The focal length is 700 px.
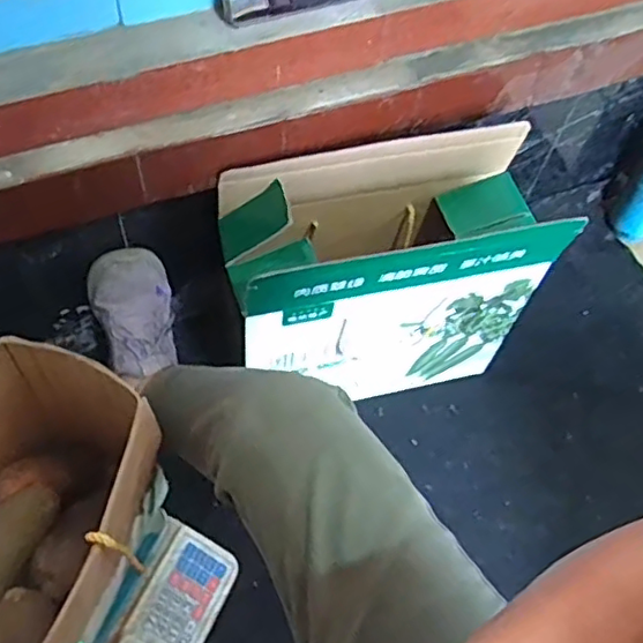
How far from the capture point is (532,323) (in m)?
1.030

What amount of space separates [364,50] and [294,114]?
0.092 meters

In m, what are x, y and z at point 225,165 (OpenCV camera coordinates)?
(-0.099, -0.156, 0.706)

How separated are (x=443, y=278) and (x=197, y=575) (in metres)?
0.435

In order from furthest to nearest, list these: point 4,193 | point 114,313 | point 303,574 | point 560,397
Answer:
point 560,397 > point 114,313 > point 4,193 > point 303,574

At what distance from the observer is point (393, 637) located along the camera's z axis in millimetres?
472

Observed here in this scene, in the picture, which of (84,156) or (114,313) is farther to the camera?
(114,313)

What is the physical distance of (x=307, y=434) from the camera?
0.490 metres

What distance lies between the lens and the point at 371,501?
0.482m

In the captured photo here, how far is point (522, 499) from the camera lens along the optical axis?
0.907 m

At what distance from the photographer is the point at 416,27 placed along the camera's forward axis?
2.299 ft

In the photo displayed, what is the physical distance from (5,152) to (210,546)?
1.579 feet

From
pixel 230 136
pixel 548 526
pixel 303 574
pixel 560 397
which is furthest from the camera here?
pixel 560 397

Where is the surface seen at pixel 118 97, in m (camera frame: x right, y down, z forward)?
(-0.182, -0.198, 0.617)

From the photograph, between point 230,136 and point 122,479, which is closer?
point 122,479

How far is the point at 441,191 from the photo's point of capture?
847 mm

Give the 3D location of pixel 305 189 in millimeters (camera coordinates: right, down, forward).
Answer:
(-21, -147, 792)

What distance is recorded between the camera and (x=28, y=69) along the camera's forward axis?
23.50 inches

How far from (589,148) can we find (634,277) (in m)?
0.216

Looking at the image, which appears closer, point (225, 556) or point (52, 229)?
point (52, 229)

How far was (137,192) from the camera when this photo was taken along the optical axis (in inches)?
27.00

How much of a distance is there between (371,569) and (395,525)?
3.5 cm

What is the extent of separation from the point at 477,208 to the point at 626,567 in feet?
1.909
